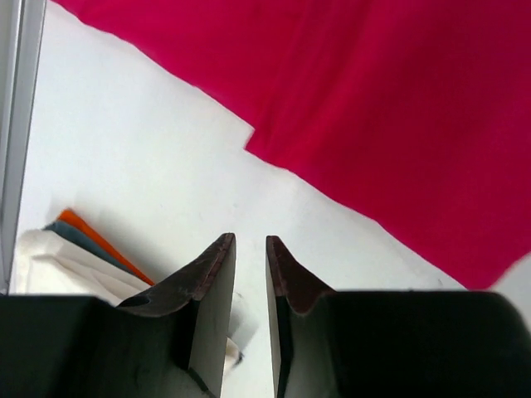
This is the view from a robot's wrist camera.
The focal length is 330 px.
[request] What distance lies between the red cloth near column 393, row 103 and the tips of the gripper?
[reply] 12.6 centimeters
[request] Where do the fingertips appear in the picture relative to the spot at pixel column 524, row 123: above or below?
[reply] below
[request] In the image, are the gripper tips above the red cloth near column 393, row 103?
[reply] no
